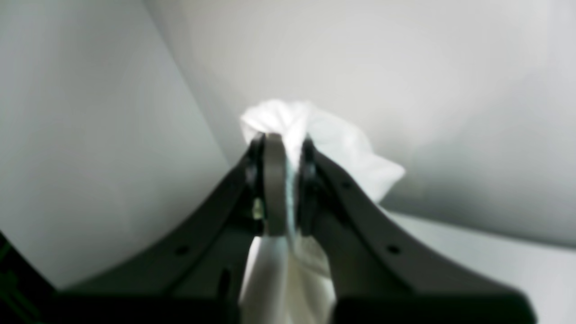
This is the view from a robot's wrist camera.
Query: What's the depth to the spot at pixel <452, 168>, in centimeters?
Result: Its depth is about 54.9 cm.
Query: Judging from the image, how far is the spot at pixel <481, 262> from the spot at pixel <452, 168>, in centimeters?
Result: Somewhere around 19.4 cm.
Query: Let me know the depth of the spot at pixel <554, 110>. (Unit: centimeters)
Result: Roughly 40.5 cm from the viewpoint.
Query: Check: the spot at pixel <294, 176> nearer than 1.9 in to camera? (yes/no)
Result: No.
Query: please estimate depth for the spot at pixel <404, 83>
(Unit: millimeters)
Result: That's 500 mm.
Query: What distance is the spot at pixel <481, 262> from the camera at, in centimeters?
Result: The depth is 46.7 cm.
